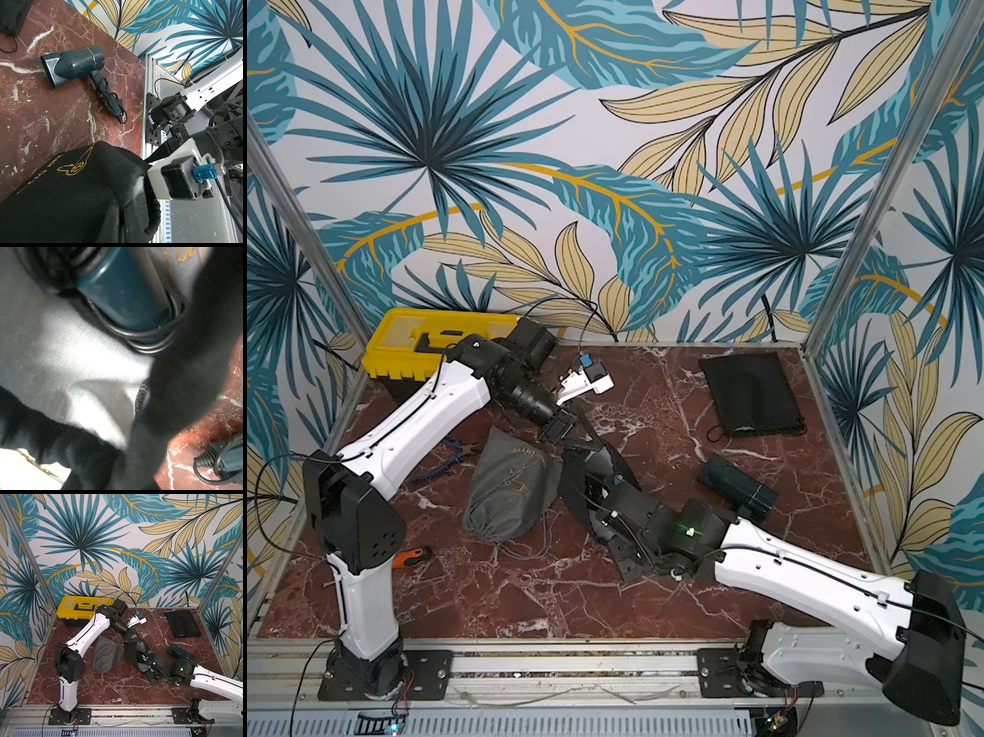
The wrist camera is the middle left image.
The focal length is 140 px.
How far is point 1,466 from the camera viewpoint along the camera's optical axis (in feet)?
0.73

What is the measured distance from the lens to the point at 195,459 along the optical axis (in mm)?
209

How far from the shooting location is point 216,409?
229 mm

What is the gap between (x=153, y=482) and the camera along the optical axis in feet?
0.21

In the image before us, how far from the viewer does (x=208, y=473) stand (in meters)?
0.23

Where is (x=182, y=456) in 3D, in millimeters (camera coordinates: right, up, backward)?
(96, -132, -230)

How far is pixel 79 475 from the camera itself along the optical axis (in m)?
0.07

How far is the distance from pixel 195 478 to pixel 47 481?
0.808ft

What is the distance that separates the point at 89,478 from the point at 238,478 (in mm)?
242

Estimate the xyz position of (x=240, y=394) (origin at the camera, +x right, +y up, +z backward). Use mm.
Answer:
(180, -37, -229)

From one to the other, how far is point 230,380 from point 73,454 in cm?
25.0

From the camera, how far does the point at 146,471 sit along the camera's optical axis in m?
0.07

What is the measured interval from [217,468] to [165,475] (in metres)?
0.08

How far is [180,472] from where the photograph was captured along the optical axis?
23.1 centimetres

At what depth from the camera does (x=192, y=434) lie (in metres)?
0.23

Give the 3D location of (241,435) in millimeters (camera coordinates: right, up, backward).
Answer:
(152, -80, -192)
